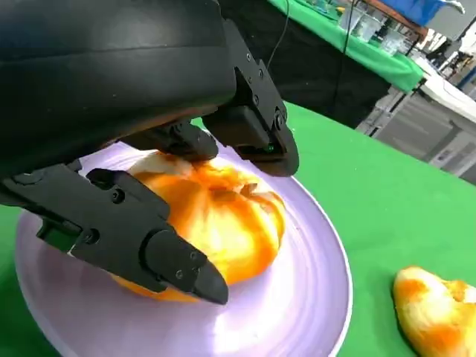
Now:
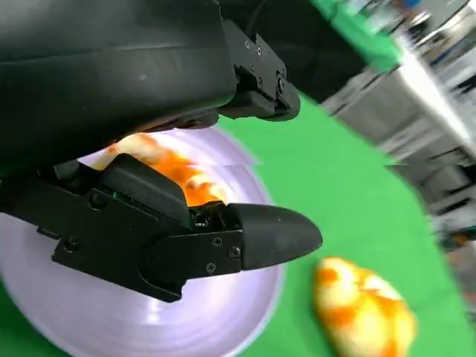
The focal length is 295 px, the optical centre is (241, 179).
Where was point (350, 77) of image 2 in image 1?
[376, 101]
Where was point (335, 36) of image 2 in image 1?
[352, 65]
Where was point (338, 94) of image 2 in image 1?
[367, 119]
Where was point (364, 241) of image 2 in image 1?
[440, 252]
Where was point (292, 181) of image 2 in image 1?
[340, 194]
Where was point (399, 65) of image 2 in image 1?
[425, 79]
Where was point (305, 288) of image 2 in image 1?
[384, 308]
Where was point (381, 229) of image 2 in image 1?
[457, 239]
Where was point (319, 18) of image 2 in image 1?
[332, 52]
